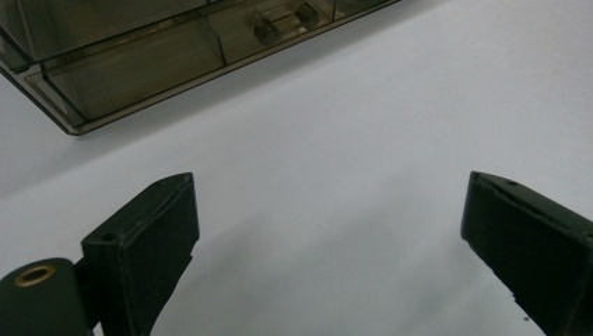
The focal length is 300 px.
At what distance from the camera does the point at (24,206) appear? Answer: Approx. 5.1 in.
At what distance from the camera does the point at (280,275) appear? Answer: Approx. 4.5 in.
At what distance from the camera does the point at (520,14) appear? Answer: Approx. 7.6 in.
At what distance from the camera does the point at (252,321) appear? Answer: Approx. 4.2 in.
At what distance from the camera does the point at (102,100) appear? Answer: Approx. 5.5 in.
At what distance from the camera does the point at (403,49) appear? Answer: Approx. 6.9 in.
